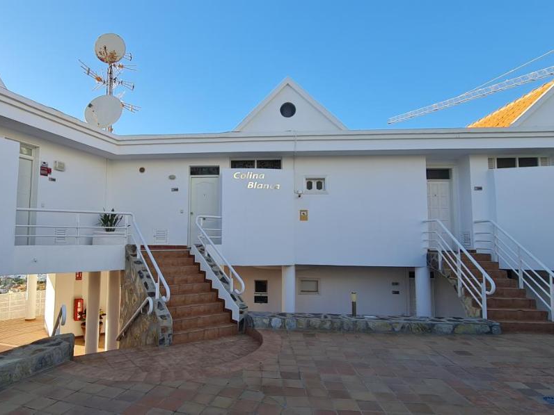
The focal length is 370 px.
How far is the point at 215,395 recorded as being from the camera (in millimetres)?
3651

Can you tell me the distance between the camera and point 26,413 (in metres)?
2.99

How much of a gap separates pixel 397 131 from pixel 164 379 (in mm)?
8117

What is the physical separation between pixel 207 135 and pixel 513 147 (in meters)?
7.58

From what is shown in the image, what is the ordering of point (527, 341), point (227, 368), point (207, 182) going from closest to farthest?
1. point (227, 368)
2. point (527, 341)
3. point (207, 182)

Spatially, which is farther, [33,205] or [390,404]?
[33,205]

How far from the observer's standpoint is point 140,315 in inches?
247

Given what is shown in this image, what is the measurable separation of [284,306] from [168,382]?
6.12 m

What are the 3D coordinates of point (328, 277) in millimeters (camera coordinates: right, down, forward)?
(1423, 2041, 11102)

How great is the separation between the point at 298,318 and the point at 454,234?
19.9 feet

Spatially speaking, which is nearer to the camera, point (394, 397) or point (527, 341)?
point (394, 397)

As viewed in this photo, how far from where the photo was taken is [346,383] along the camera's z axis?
423 cm

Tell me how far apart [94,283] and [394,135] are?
869 centimetres

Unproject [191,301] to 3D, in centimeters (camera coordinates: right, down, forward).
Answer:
(-167, 179, 680)

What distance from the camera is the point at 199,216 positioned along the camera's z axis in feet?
28.0

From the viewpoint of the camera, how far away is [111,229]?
28.2ft

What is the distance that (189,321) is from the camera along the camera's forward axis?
20.4 ft

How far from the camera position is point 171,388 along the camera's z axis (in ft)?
12.3

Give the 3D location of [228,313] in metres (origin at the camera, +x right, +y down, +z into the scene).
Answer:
(-0.96, 2.03, 6.90)

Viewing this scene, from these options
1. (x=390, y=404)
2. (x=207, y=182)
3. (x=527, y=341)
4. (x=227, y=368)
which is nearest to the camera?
(x=390, y=404)

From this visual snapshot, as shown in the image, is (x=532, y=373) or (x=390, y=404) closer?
(x=390, y=404)

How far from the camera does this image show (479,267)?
7.33 meters

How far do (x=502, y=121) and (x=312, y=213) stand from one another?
7011 millimetres
